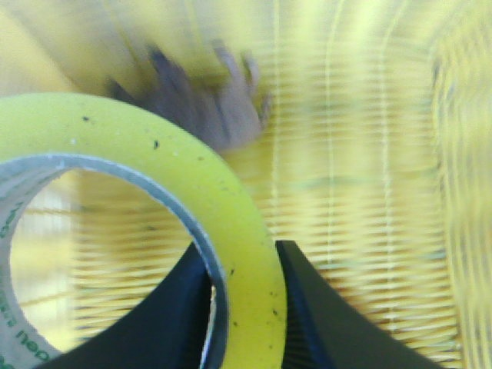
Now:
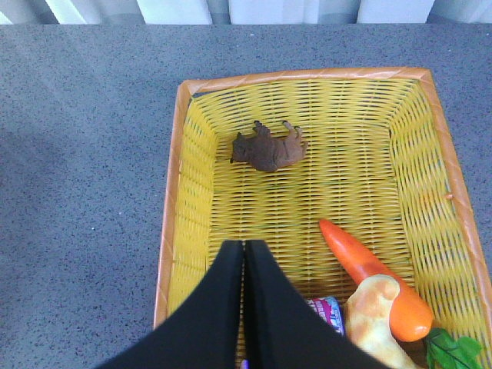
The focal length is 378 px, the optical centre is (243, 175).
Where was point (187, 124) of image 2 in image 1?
out of view
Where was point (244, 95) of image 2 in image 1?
out of view
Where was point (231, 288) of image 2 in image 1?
on the gripper
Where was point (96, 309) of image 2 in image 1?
out of view
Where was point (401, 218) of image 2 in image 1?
[447, 256]
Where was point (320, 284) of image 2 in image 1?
out of view
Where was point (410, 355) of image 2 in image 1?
out of view
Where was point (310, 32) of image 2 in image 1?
out of view
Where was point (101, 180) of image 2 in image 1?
out of view
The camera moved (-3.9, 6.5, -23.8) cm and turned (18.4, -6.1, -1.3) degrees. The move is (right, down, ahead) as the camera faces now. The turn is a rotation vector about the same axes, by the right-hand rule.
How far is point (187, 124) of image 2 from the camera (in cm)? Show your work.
Match in image 1: out of view, so can't triangulate
Depth ≈ 41.7 cm
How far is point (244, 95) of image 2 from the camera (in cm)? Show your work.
Match in image 1: out of view, so can't triangulate
Depth ≈ 44.0 cm
